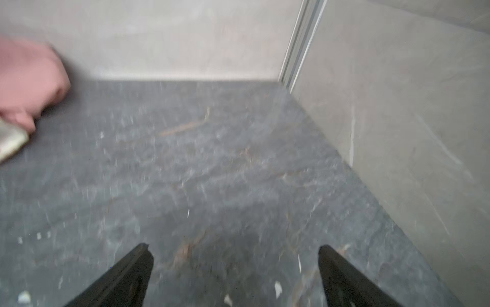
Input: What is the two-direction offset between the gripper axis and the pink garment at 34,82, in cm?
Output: Aligning the claw with the pink garment at 34,82 in the gripper's frame takes 27.0cm to the left and 6.3cm up.
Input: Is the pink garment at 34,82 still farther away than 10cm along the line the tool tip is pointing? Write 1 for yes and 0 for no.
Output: 1
